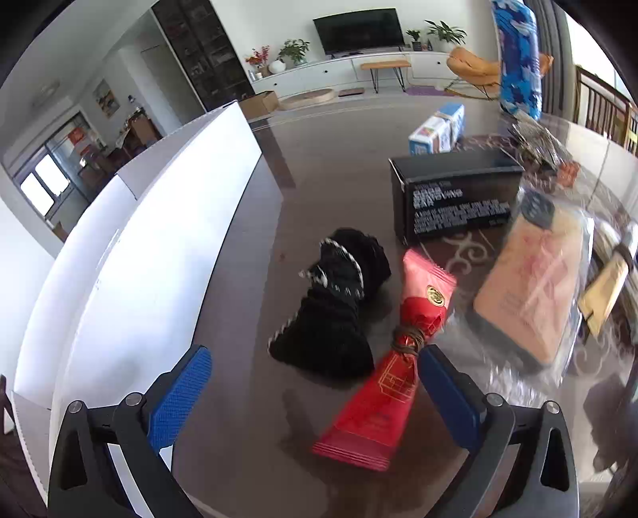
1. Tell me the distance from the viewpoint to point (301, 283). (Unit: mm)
190 millimeters
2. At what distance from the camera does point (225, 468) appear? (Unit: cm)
12.2 centimeters
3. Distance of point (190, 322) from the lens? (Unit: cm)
18.9 centimeters
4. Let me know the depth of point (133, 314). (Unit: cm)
13.3 centimeters
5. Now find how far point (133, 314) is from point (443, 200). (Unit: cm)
22.4 centimeters
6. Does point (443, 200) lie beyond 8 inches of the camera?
Nope
